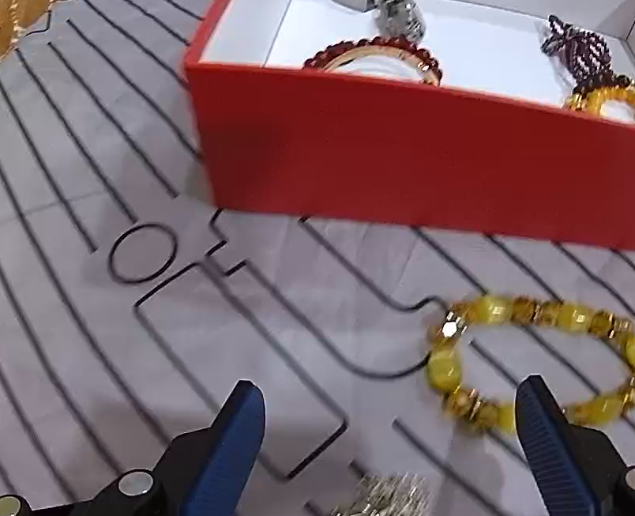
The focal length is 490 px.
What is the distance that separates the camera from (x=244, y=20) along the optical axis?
17.2cm

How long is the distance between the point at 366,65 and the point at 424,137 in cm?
10.3

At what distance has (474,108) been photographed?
0.393 feet

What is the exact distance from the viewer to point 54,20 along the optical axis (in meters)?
0.251

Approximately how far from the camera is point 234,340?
15.2 cm

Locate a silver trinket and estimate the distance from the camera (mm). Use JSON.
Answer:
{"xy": [391, 511], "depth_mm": 125}

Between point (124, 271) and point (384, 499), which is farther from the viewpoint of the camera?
point (124, 271)

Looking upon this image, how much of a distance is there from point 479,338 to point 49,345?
0.481 ft

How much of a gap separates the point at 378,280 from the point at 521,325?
0.052 meters

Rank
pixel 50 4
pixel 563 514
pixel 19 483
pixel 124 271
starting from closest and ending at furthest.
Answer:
1. pixel 563 514
2. pixel 19 483
3. pixel 124 271
4. pixel 50 4

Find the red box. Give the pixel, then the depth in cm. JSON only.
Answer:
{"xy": [466, 171], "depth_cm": 14.3}

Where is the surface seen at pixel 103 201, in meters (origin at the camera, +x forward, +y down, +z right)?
(0.178, -0.022, -0.085)

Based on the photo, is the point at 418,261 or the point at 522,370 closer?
the point at 522,370

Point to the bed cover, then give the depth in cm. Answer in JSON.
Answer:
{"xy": [31, 377], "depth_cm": 14.2}

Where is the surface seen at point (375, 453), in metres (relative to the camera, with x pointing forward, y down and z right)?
(0.135, 0.058, 0.016)

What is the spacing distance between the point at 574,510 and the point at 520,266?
0.359 feet

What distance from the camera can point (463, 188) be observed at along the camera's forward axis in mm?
151

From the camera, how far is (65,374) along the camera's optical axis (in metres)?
0.144

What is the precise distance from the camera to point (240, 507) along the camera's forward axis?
0.126 m

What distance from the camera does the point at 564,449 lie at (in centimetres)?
8.0

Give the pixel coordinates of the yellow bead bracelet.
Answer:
(537,369)
